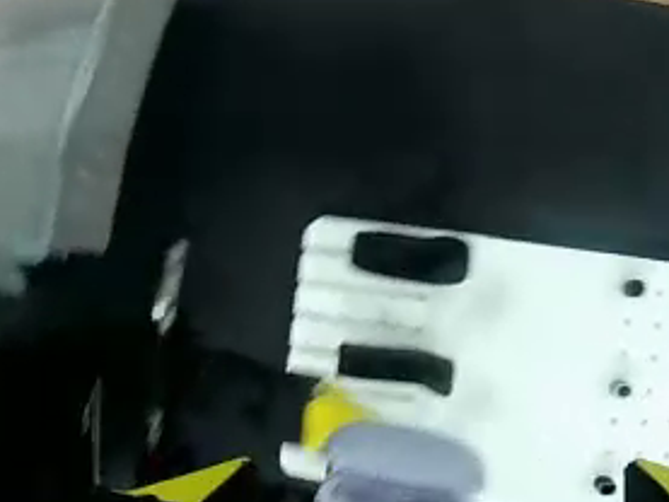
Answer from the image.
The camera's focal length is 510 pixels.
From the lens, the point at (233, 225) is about 33.7 cm away.
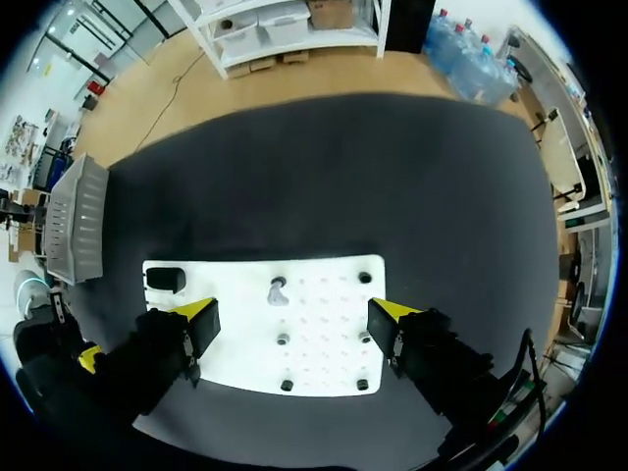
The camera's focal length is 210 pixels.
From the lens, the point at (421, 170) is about 19.0 cm away.
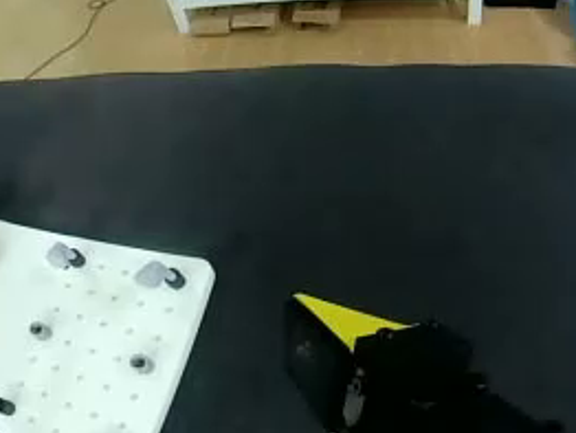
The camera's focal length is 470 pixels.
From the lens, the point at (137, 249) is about 31.5 cm away.
